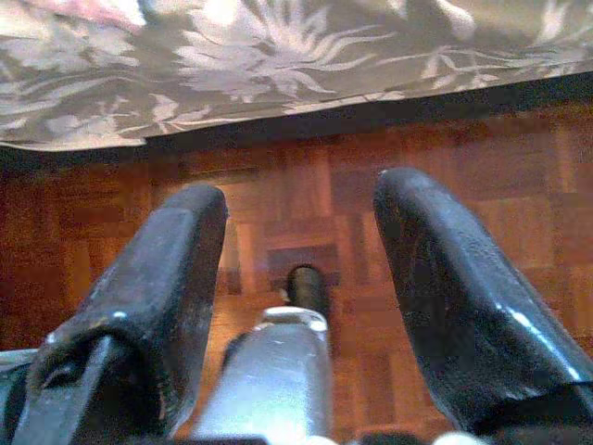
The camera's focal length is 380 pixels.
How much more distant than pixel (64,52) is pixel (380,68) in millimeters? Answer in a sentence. The gap is 101 millimeters.
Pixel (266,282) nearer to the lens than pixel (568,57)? no
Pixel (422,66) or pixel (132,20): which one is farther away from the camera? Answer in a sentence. It would be pixel (422,66).
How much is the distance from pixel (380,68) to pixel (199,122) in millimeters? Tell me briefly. Around 252 millimeters.
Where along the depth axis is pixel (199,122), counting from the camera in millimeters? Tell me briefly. Approximately 515 millimeters.
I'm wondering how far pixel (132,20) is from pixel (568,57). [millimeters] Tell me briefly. Just about 494 millimeters.
